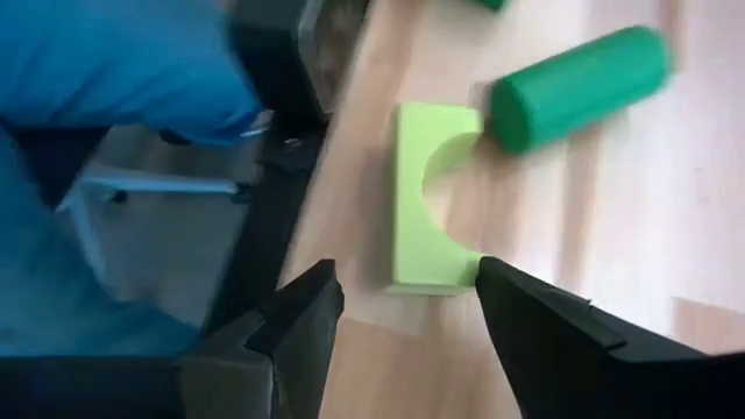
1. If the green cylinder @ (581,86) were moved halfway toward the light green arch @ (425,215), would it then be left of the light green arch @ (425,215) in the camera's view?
No.
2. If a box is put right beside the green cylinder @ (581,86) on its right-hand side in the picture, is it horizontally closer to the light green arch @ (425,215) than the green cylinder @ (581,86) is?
No.
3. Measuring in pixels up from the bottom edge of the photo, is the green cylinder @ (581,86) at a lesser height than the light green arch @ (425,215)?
No.
